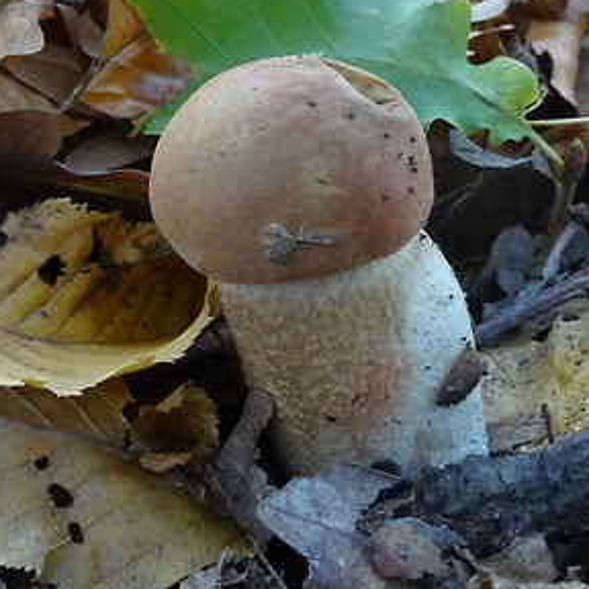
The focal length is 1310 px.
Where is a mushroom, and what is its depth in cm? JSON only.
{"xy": [326, 260], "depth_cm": 22.2}
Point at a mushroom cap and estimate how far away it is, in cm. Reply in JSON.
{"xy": [291, 172], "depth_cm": 21.6}
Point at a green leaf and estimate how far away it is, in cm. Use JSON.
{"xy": [320, 21], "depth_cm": 28.7}
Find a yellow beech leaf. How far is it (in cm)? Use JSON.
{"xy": [35, 483], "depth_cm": 25.0}
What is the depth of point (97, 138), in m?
0.300
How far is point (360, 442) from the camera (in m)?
0.255
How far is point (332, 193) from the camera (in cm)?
21.7
